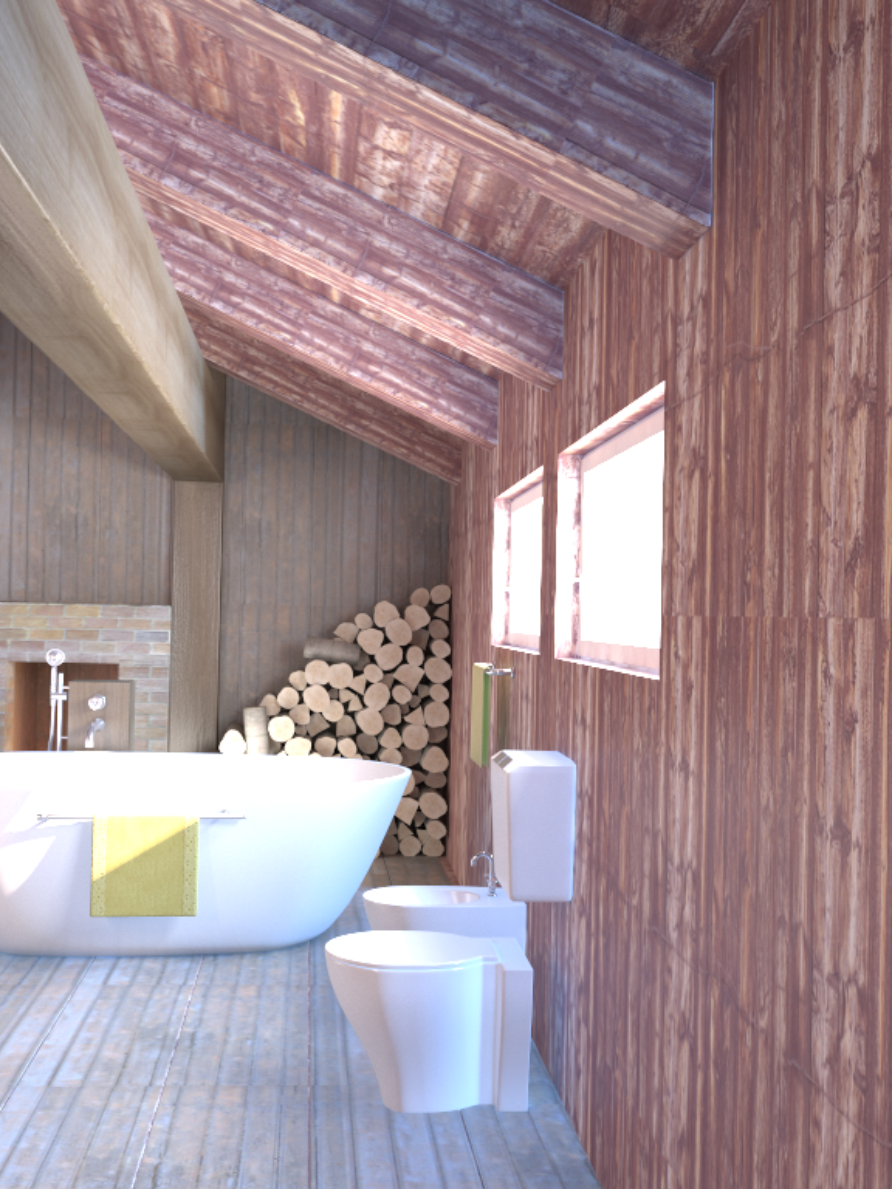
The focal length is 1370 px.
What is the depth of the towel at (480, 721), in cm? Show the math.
Endpoints: (482, 662), (478, 765)
True span ≈ 37.7 cm
Span in the image = √((482 - 478)² + (765 - 662)²) = 103 px
Distance = focal length × true span / span in the image = 1370 × 37.7 / 103 = 501.4 cm
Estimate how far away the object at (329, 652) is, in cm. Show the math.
Endpoints: (303, 647), (362, 656)
True span ≈ 31.6 cm
Span in the image = √((362 - 303)² + (656 - 647)²) = 60 px
Distance = focal length × true span / span in the image = 1370 × 31.6 / 60 = 721.5 cm
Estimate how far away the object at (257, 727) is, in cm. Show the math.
Endpoints: (254, 706), (258, 754)
True span ≈ 24.7 cm
Span in the image = √((258 - 254)² + (754 - 706)²) = 48 px
Distance = focal length × true span / span in the image = 1370 × 24.7 / 48 = 705.0 cm
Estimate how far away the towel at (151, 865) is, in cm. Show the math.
Endpoints: (91, 865), (198, 865)
True span ≈ 37.4 cm
Span in the image = 198 - 91 = 107 px
Distance = focal length × true span / span in the image = 1370 × 37.4 / 107 = 478.9 cm
